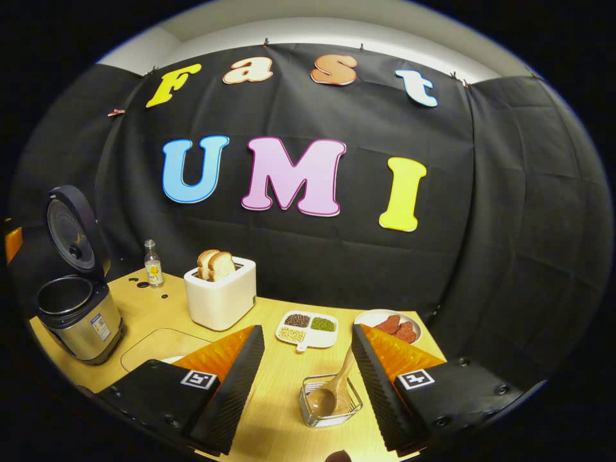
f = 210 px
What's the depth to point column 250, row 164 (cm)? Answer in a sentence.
The range from the camera to point column 250, row 164 is 68.8 cm.
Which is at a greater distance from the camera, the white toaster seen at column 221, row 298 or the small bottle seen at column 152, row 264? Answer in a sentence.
Of the white toaster seen at column 221, row 298 and the small bottle seen at column 152, row 264, the more distant from the viewpoint is the small bottle.
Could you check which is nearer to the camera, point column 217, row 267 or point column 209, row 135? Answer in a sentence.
Of point column 217, row 267 and point column 209, row 135, the shallower in depth is point column 217, row 267.
